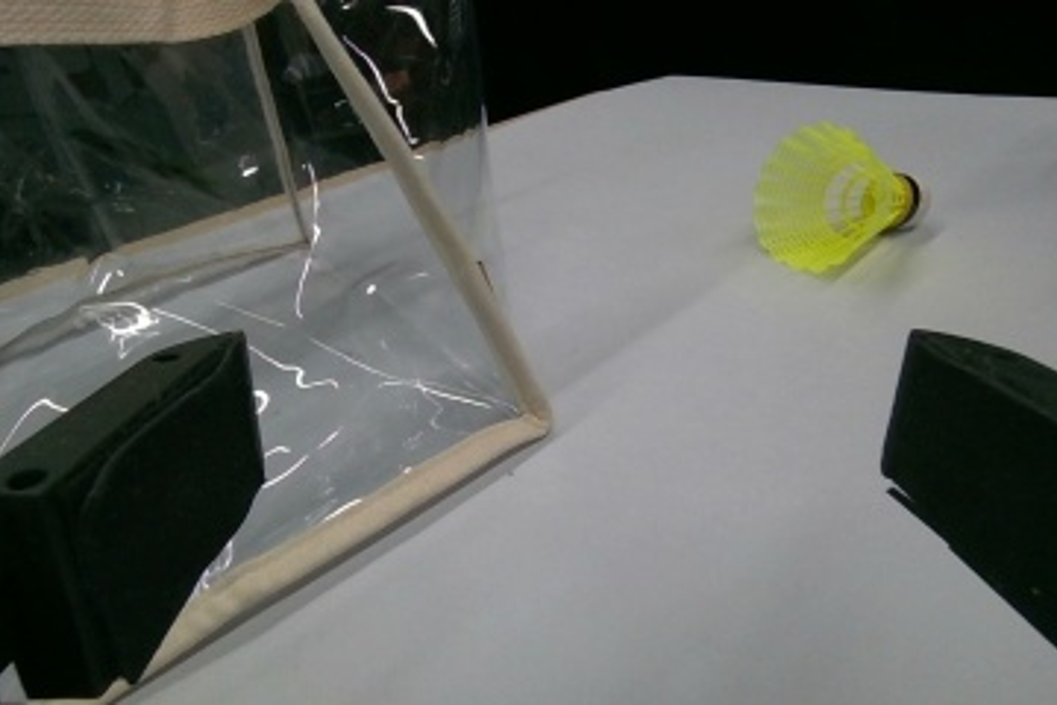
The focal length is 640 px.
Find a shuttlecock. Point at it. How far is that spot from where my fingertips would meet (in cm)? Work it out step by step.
Where the fingertips would meet: at (583, 395), depth ~ 11.4 cm
Shuttlecock: at (829, 198), depth ~ 31.8 cm
Ahead = object depth - fingertip depth = 31.8 - 11.4 = 20.4 cm
Right of the fingertips ~ 14.1 cm
Down from the fingertips ~ -8.5 cm
Distance = sqrt(ahead**2 + right**2 + down**2) = sqrt(20.4**2 + 14.1**2 + (-8.5)**2) = 26.2 cm
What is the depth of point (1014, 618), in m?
0.145
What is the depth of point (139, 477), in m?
0.062
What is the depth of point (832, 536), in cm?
16.9
